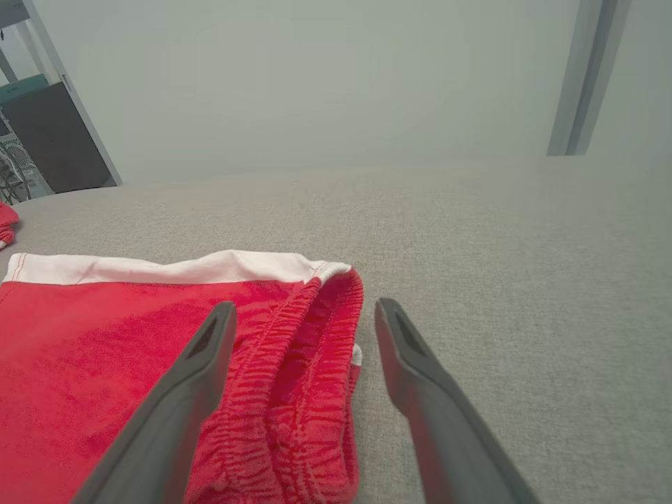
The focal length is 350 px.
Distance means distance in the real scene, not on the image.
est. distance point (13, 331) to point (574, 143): 78.2 cm.
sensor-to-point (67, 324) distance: 20.7 cm.
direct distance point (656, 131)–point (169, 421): 79.5 cm.
